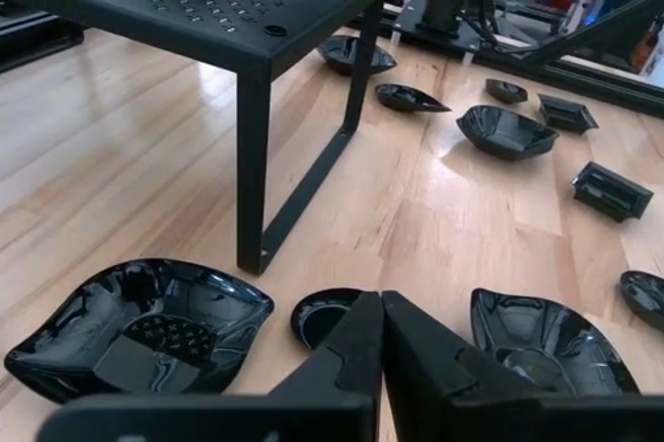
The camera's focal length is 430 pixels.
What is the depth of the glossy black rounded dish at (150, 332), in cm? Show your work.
True size ≈ 10.0 cm
Edges: (31, 334), (264, 320)
Size in pixels = √((264 - 31)² + (334 - 320)²) = 233 px
Depth = focal length · true size / size in pixels = 430 · 10.0 / 233 = 18.5 cm
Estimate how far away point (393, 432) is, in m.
0.206
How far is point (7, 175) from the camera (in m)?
0.286
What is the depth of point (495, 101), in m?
0.524
